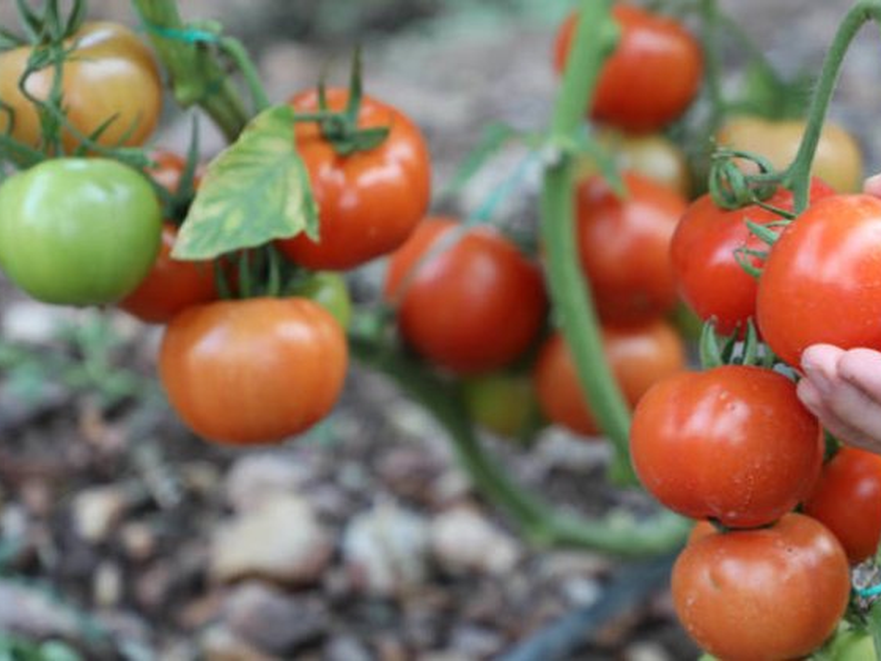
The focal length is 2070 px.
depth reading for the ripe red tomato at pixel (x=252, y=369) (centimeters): 83.6
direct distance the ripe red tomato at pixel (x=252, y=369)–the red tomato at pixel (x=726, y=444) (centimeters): 21.4
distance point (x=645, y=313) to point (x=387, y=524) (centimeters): 25.4
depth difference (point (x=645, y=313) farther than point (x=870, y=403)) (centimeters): 36.1
